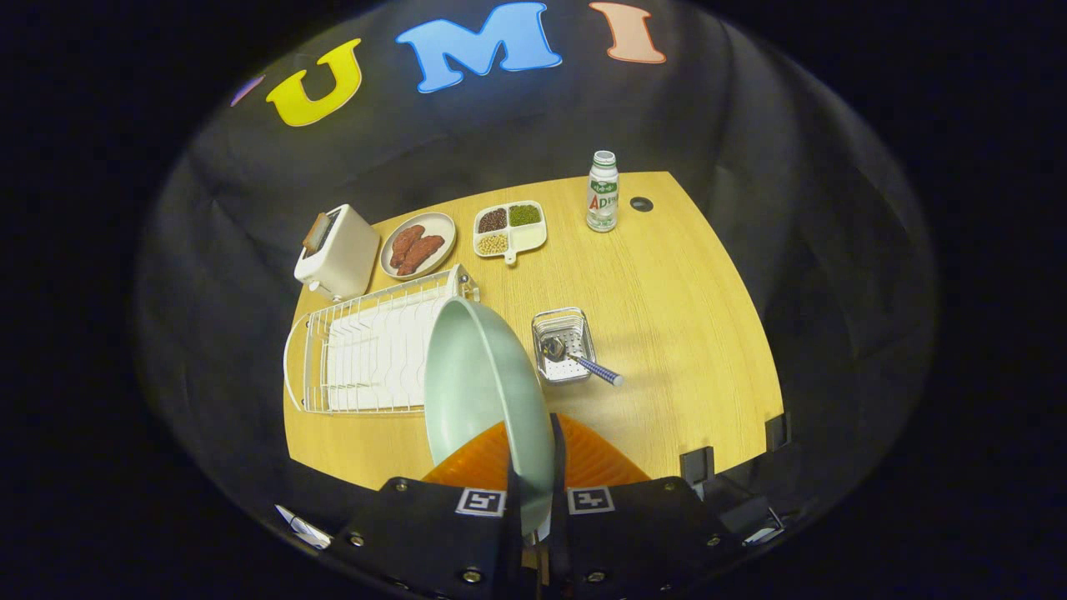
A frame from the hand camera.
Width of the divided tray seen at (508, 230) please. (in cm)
15.4 centimeters
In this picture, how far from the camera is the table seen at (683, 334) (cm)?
41.1 centimeters
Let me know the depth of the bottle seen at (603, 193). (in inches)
16.3 inches
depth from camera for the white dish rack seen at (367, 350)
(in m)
0.456 meters
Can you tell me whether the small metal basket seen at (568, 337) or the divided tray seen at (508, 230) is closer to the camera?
the small metal basket
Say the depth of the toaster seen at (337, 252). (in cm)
42.9 centimeters
